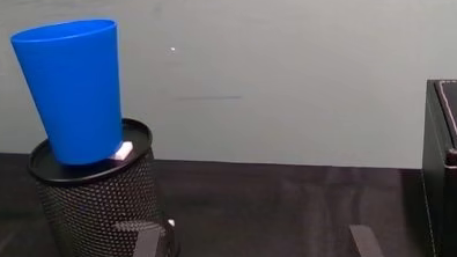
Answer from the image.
How wide does the hand have to open to take the blue cup seen at [67, 59]? Measure in centimetres.

5.0 centimeters.

What's the biggest dimension of the blue cup seen at [67, 59]? Measure in centimetres.

9.5 centimeters.

